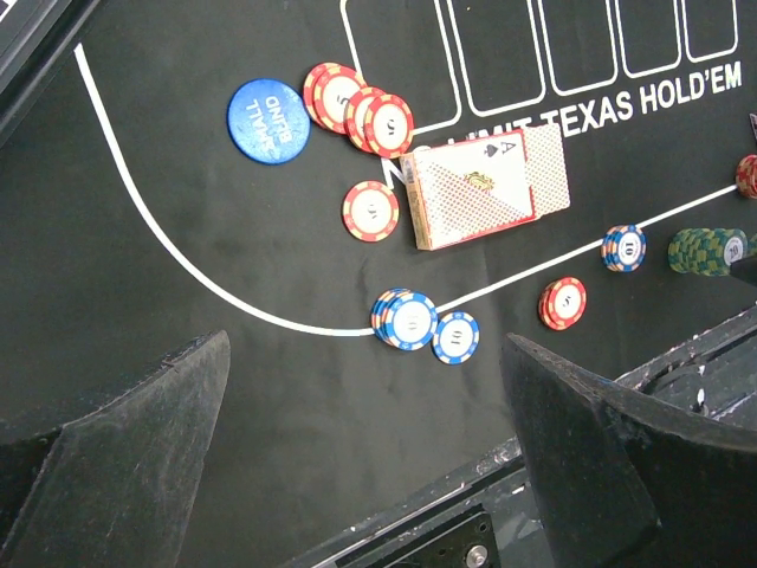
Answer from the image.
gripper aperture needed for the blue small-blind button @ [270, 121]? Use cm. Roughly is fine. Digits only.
5
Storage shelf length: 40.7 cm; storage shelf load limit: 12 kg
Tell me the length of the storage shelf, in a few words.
40.7 cm
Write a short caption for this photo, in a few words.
Poker chips and cards on a black mat
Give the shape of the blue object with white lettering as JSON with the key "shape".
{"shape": "round"}
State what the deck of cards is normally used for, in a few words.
Playing card games
